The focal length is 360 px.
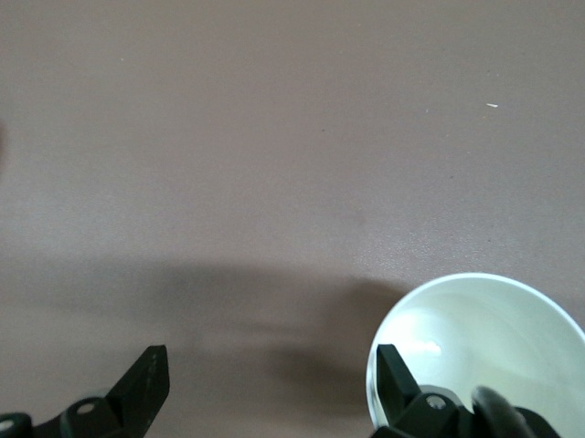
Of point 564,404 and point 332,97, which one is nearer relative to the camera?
point 564,404

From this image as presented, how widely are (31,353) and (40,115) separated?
0.154 m

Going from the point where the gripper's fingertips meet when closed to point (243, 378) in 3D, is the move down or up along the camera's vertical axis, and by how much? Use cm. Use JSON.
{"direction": "down", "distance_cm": 3.1}

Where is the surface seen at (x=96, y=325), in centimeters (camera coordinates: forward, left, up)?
(21.2, 12.0, -6.4)

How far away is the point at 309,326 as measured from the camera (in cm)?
20.3

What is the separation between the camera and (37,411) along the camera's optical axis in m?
0.207

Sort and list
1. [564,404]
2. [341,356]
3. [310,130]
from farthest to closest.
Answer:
1. [310,130]
2. [341,356]
3. [564,404]

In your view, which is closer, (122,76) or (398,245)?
(398,245)

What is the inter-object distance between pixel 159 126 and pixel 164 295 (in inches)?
4.22

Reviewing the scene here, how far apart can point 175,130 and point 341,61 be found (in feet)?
0.376

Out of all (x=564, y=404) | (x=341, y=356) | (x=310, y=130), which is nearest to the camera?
(x=564, y=404)

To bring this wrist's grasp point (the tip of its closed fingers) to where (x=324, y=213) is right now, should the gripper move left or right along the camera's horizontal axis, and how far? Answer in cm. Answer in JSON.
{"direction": "right", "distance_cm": 2.9}

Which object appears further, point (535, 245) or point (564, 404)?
point (535, 245)

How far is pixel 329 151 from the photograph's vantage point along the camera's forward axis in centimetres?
21.6

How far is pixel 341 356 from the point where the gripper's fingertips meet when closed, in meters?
0.054

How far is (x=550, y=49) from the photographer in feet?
0.706

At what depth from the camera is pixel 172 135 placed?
0.740ft

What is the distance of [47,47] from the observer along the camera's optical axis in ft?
0.792

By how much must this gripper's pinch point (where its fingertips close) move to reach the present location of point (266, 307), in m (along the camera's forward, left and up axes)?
(0.042, 0.006, 0.009)

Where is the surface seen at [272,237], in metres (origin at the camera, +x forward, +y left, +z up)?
(0.212, 0.013, -0.010)

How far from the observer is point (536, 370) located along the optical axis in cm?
16.4

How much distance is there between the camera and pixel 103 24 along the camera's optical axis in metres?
0.241

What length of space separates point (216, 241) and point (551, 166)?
0.203 m

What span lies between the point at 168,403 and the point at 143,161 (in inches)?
5.81

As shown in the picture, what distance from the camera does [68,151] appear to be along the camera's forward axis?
23.0 cm

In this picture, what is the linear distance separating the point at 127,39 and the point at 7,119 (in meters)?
0.097

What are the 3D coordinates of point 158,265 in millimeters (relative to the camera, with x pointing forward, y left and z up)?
(214, 83, -27)
